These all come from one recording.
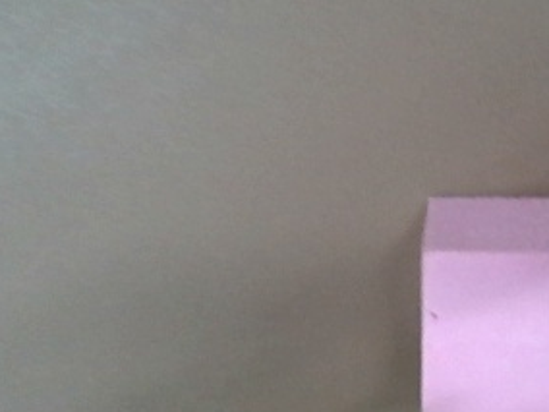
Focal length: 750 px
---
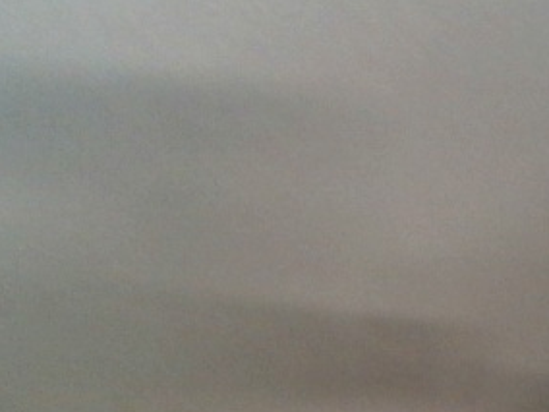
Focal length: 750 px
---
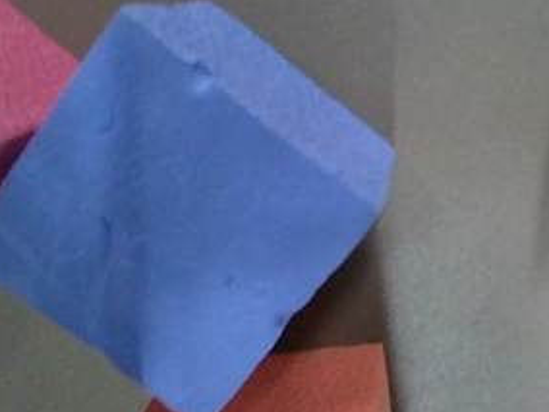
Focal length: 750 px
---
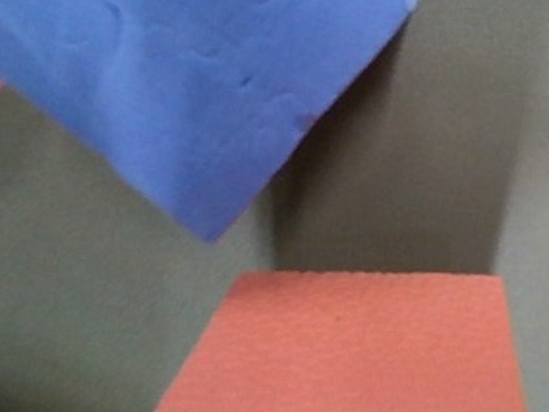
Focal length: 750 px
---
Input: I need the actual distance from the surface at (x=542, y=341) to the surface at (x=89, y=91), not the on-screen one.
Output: 5.4 inches
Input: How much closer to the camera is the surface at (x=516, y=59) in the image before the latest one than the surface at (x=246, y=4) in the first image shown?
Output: 4.1 inches
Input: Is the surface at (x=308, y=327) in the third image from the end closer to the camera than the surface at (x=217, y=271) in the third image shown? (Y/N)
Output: N
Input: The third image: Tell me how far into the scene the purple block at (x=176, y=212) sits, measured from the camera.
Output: 5.7 inches
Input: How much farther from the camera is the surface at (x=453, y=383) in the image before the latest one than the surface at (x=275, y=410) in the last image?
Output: 3.5 inches
